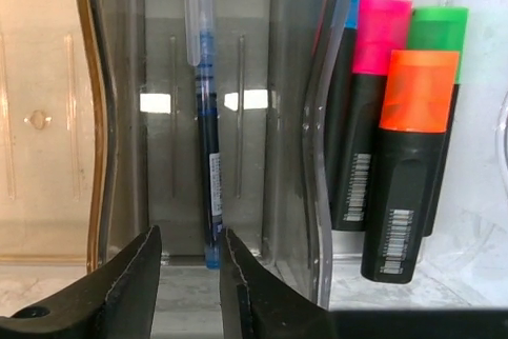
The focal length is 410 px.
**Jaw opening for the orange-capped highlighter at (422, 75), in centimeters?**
Looks like 2.7 cm.

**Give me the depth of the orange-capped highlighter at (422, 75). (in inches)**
It's roughly 6.5 in from the lens.

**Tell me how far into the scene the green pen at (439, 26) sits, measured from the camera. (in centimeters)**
Approximately 17.5 cm.

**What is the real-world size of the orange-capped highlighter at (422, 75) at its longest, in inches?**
Somewhere around 4.1 in.

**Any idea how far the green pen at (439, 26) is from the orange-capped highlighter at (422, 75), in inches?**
Best guess: 1.1 in.

